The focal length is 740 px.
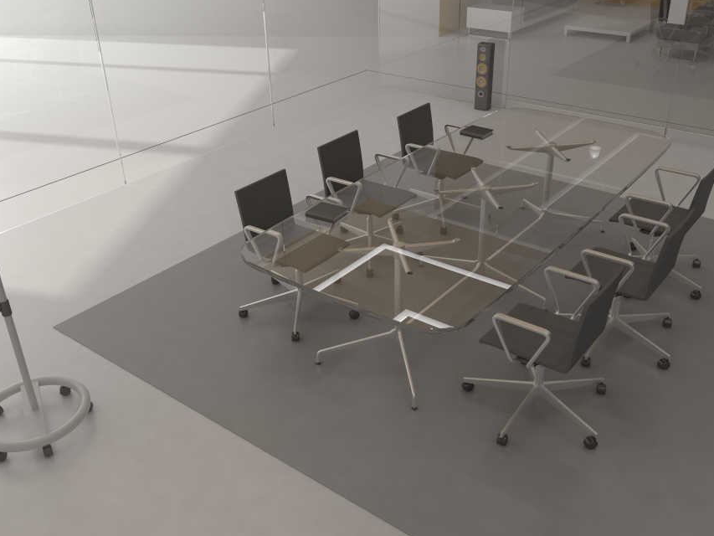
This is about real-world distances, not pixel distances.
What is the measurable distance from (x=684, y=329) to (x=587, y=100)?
3.76 m

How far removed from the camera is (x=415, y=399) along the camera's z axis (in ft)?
12.3

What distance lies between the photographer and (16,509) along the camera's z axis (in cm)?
328

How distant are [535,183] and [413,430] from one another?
5.65ft

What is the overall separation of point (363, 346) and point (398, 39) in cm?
532

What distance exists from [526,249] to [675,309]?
139cm

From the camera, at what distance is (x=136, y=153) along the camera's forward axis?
6484 millimetres

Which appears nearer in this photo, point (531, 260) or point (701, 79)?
point (531, 260)

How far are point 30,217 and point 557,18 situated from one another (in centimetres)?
521

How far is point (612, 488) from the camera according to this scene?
3284 mm

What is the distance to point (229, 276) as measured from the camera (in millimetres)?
5017

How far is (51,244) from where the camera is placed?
5.51 meters

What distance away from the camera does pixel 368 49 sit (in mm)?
8653

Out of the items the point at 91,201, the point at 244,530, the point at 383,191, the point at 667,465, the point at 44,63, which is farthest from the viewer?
the point at 91,201

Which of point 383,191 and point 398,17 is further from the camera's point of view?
point 398,17

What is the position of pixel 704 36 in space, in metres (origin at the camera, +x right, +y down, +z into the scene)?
(3.08, -2.05, 6.55)

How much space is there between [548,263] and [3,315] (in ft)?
11.1

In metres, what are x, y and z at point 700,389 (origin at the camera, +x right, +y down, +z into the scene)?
(1.78, 0.63, 3.86)

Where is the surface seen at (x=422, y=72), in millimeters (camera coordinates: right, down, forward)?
(755, -2262, 8557)

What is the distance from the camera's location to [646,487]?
3.29 metres

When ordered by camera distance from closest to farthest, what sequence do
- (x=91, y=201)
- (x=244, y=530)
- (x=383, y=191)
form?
(x=244, y=530) → (x=383, y=191) → (x=91, y=201)

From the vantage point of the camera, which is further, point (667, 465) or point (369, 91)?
point (369, 91)

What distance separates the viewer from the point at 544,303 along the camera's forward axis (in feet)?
14.8
